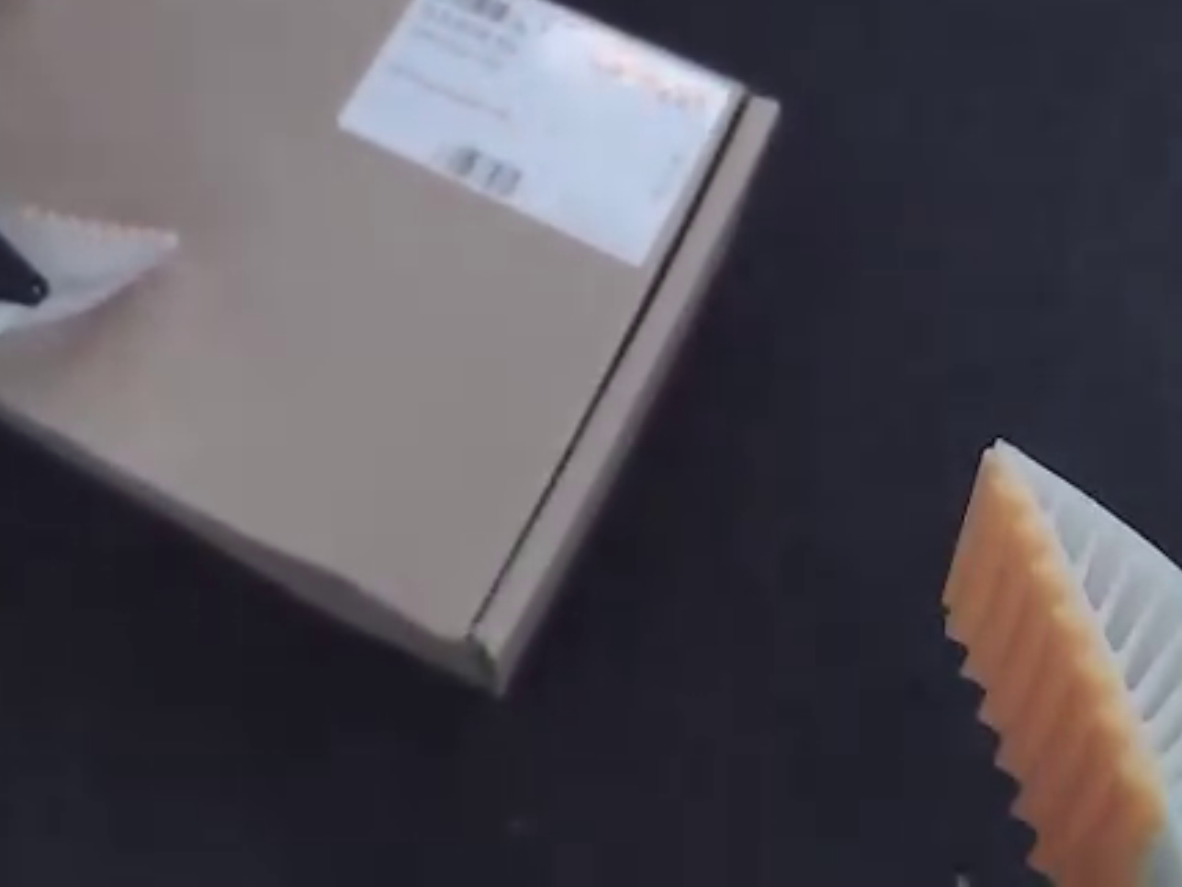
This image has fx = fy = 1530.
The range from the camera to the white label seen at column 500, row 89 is 311 millimetres.
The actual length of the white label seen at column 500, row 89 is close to 71 millimetres.
